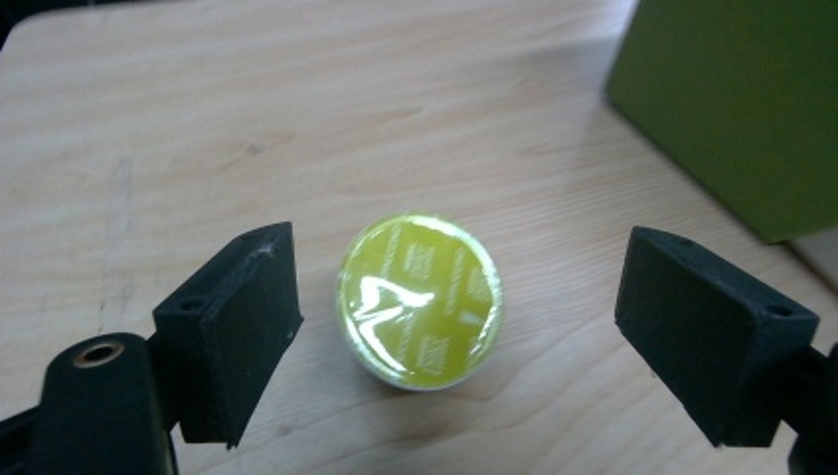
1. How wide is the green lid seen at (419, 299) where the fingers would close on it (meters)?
Best guess: 0.049m.
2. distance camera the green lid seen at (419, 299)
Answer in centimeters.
Looks like 12.9cm.
